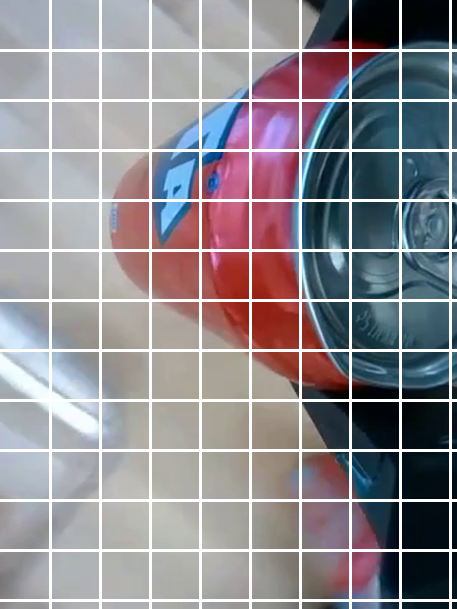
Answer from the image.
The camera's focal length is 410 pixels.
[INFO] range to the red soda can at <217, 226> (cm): 6.9
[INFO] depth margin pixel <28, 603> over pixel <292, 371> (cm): 19.8
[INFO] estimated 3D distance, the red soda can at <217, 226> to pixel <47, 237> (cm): 25.1
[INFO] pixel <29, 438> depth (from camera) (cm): 27.8
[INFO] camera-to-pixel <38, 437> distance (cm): 27.9
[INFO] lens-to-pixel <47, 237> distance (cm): 28.5
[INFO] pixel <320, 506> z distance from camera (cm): 26.5
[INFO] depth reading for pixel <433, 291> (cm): 7.5
